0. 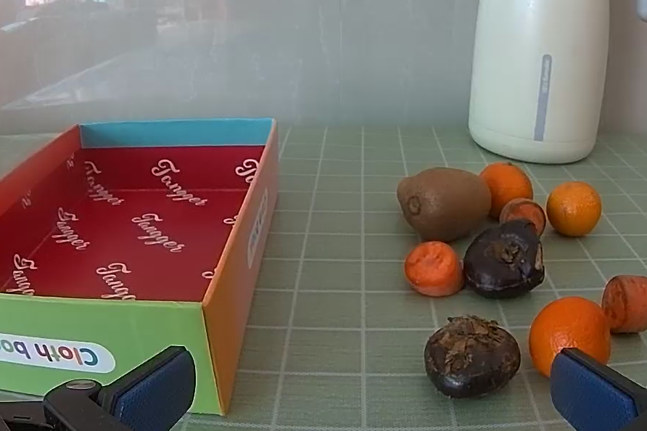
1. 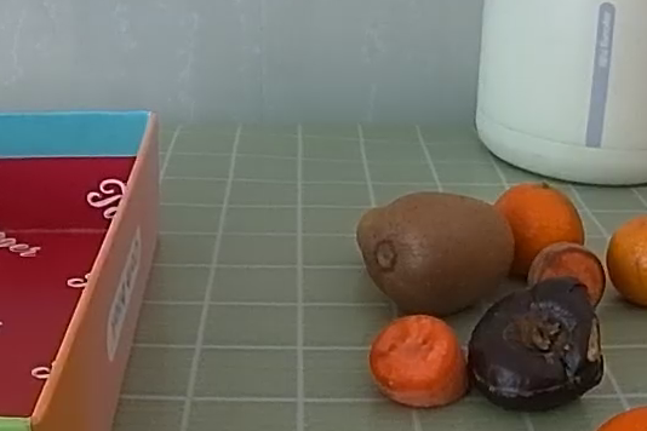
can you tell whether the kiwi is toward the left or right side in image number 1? Right
